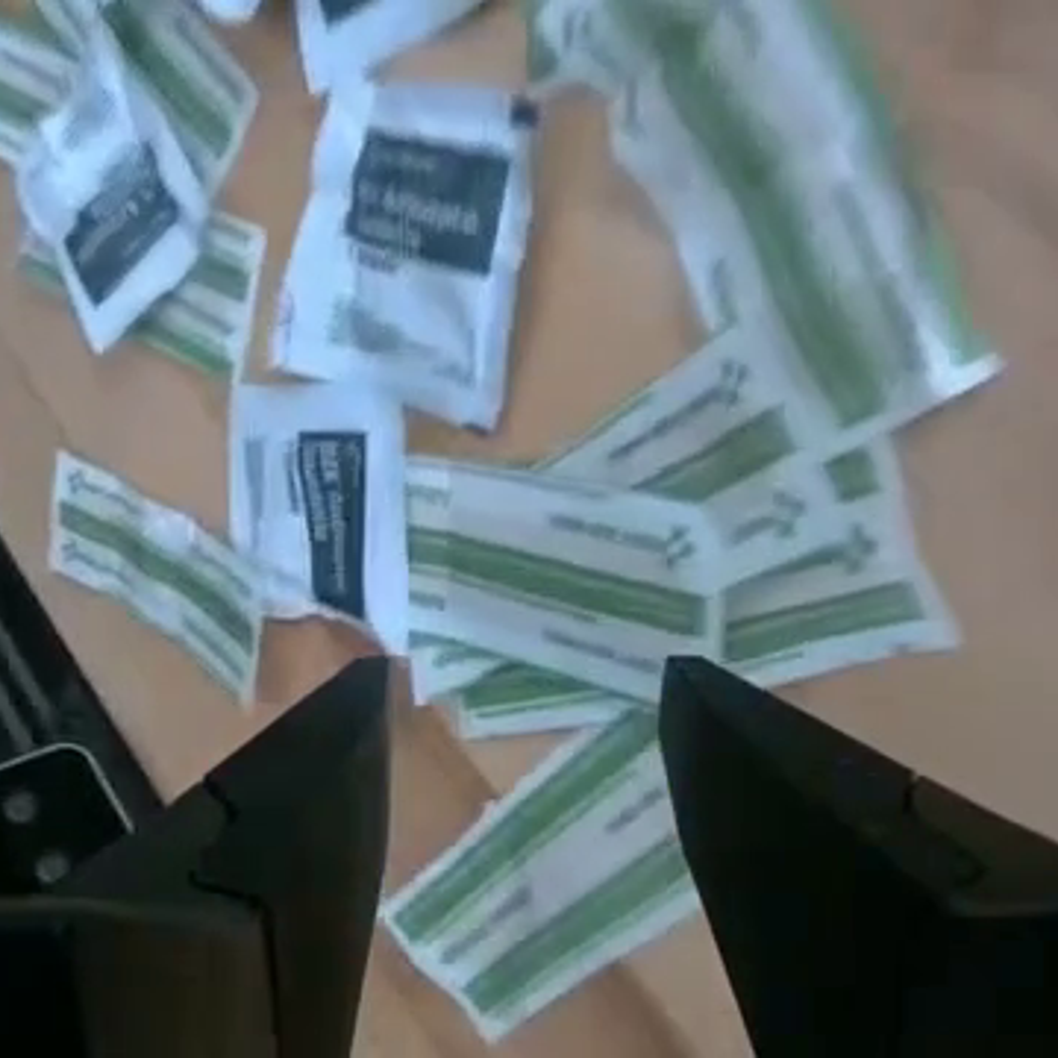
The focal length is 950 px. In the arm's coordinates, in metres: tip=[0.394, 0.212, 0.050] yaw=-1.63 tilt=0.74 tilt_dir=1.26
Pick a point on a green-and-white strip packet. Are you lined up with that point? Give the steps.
Green-and-white strip packet: pixel (559, 886)
Spot straight below the gripper: (723, 608)
Gap right in the image ≈ -0.029 m
Gap up in the image ≈ -0.059 m
Image right, in the arm's axes = (cos(yaw), sin(yaw)) = (cos(-1.63), sin(-1.63)) = (-0.059, -0.998)
Image up, in the arm's axes = (-sin(yaw), cos(yaw)) = (0.998, -0.059)
Move = gap right × image right + gap up × image up = -0.029 × (-0.059, -0.998) + (-0.059) × (0.998, -0.059) = (-0.057, 0.032) m
Goal = tip + move = (0.394, 0.212) + (-0.057, 0.032) = (0.337, 0.244) m
Distance to move = √((-0.057)² + 0.032²) = 0.065 m
Lined up (within 0.02 m)? 0.065 ≥ 0.02, so no
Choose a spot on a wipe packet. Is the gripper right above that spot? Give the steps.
Wipe packet: pixel (415, 218)
Spot straight below the gripper: (723, 608)
Gap right in the image ≈ -0.062 m
Gap up in the image ≈ 0.061 m
Image right, in the arm's axes = (cos(yaw), sin(yaw)) = (cos(-1.63), sin(-1.63)) = (-0.059, -0.998)
Image up, in the arm's axes = (-sin(yaw), cos(yaw)) = (0.998, -0.059)
Move = gap right × image right + gap up × image up = -0.062 × (-0.059, -0.998) + 0.061 × (0.998, -0.059) = (0.065, 0.058) m
Goal = tip + move = (0.394, 0.212) + (0.065, 0.058) = (0.459, 0.270) m
Distance to move = √(0.065² + 0.058²) = 0.087 m
Lined up (within 0.02 m)? 0.087 ≥ 0.02, so no
